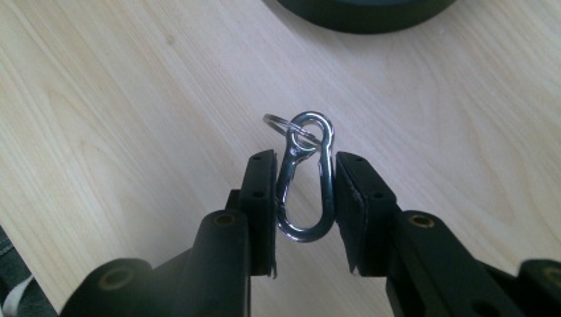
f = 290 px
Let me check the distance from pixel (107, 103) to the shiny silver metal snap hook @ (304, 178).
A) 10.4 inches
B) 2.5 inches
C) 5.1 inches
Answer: C
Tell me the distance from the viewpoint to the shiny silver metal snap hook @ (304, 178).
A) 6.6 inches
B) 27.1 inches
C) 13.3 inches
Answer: A
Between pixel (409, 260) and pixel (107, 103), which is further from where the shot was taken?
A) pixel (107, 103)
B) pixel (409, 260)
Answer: A
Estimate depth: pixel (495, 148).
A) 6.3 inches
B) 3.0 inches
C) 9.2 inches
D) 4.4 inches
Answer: A
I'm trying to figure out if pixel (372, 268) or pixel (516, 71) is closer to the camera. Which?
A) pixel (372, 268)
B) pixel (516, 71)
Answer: A
